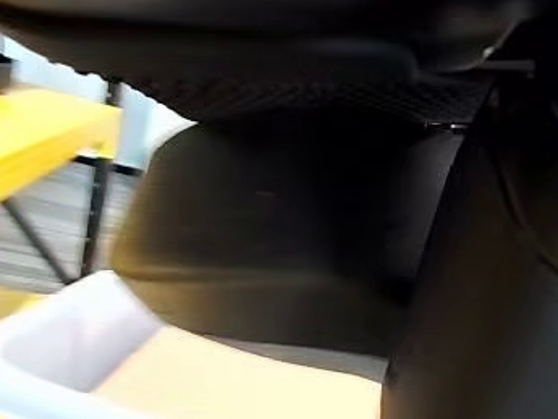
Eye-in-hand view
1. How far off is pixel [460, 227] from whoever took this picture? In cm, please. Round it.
Approximately 6 cm.
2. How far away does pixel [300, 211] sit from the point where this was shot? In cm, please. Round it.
Pixel [300, 211] sits about 9 cm away.
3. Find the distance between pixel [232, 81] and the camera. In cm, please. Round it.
I'd estimate 7 cm.
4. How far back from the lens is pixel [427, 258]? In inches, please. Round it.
About 3 in.
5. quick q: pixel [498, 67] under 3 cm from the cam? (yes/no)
no
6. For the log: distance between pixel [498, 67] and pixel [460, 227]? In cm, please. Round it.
~2 cm
